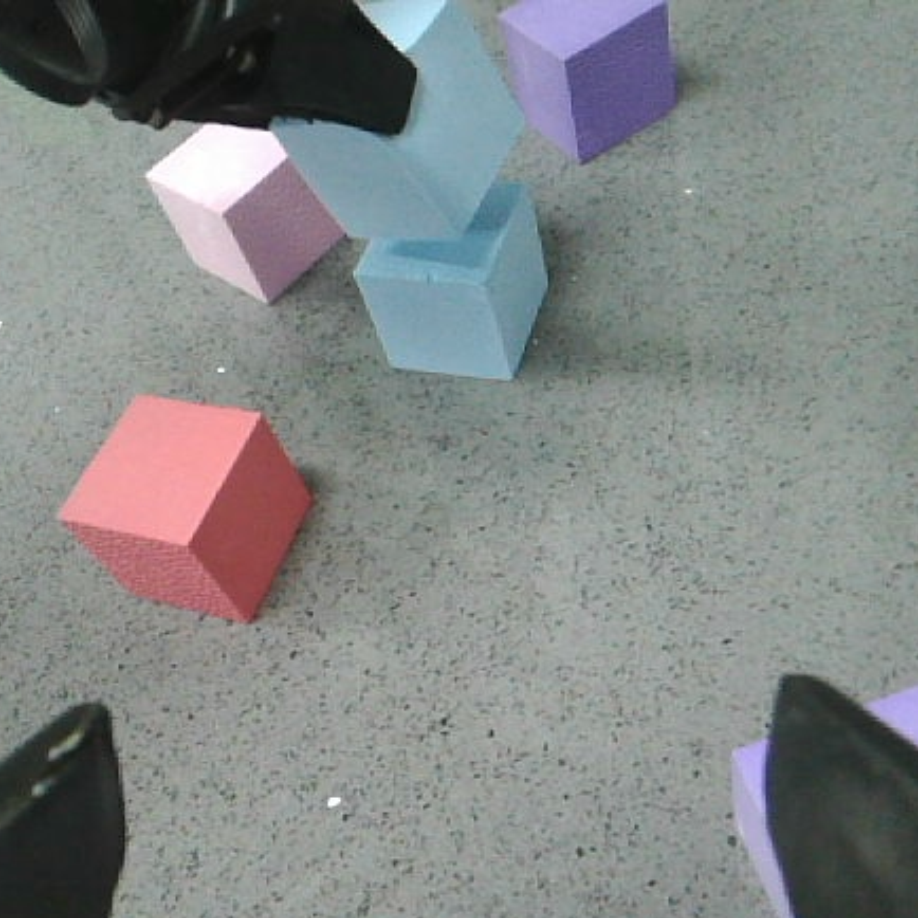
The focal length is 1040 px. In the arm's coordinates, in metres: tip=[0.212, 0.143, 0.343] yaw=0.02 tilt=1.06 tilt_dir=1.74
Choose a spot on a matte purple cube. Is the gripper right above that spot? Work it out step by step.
Matte purple cube: at (593, 68)
Where the gripper would land: below the picture
Error right in the picture ≈ 0.031 m
Error up in the picture ≈ 0.416 m
Picture right, in the arm's axes = (cos(yaw), sin(yaw)) = (cos(0.02), sin(0.02)) = (1.000, 0.020)
Picture up, in the arm's axes = (-sin(yaw), cos(yaw)) = (-0.020, 1.000)
Move = error right × picture right + error up × picture up = 0.031 × (1.000, 0.020) + 0.416 × (-0.020, 1.000) = (0.023, 0.417) m
New position = tip + move = (0.212, 0.143) + (0.023, 0.417) = (0.235, 0.560) m
Distance to move = √(0.023² + 0.417²) = 0.418 m
Lined up (within 0.02 m)? 0.418 ≥ 0.02, so no
